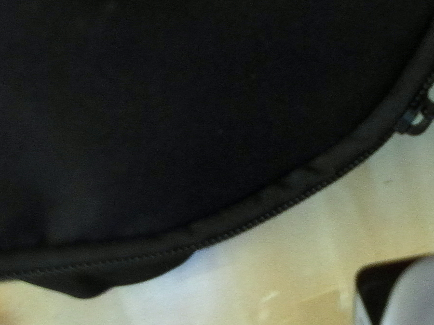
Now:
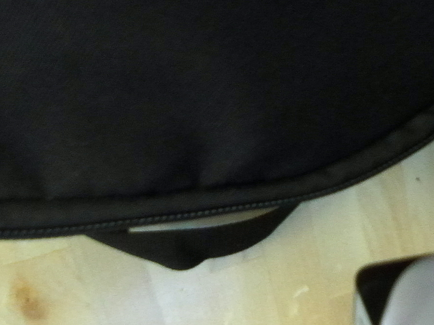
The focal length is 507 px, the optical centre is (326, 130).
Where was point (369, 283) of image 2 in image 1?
on the gripper
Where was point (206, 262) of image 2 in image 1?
[173, 271]
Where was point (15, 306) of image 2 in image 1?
out of view
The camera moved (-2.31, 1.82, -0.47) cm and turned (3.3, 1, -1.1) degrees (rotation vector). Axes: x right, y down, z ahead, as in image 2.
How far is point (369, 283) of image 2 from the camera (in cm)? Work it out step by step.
Match in image 1: it moves with the camera, so can't triangulate
Depth by eye ≈ 10.1 cm
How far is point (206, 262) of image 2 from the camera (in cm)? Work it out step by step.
Match in image 1: (173, 271)
Lens distortion: small
Corrected for the turn = (173, 271) rotated by (-3.3, -1, 1.1) degrees = (157, 301)
Shift in x = 157 − 206 = -49 px
Pixels from centre = 157 − 326 = -169 px
Depth = (focal length × move right − pixels from centre × move ahead) ÷ shift = (507 × (-2.31) − (-169) × (-0.47)) ÷ (-49) = (-1171.17 − 79.43) ÷ (-49) = -1250.6 ÷ (-49) = 25.5 cm
